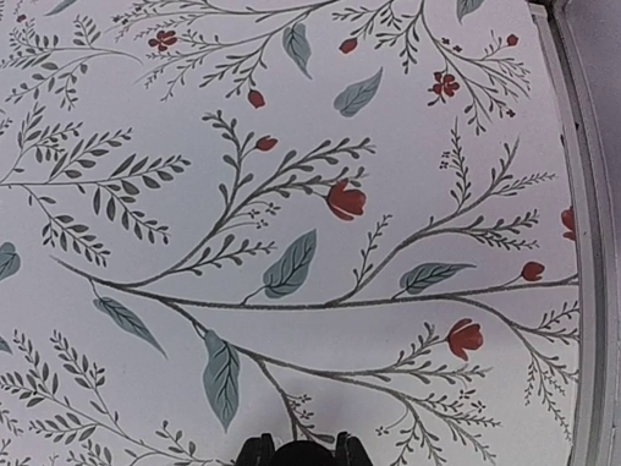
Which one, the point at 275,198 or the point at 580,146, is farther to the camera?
the point at 580,146

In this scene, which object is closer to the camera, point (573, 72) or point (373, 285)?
point (373, 285)

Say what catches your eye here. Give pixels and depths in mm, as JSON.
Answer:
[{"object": "raised rail", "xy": [589, 258], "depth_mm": 176}]

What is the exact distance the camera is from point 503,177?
0.556 feet

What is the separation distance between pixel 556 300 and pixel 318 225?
10.9 cm

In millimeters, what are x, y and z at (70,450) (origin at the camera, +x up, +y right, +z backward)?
(-100, -110, -151)

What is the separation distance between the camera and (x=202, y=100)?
183 millimetres

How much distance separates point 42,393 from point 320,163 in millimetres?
167

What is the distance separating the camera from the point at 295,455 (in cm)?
8.0

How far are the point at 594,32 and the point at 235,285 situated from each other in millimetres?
275

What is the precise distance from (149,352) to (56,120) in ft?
0.428

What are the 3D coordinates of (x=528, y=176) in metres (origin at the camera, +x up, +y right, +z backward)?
(0.026, 0.098, -0.169)

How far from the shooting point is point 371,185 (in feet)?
0.560

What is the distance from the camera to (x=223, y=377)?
15.7cm

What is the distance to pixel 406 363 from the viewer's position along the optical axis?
0.155 meters

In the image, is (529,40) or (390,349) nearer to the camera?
(390,349)

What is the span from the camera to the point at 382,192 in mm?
170

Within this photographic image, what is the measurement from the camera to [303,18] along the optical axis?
0.190 metres
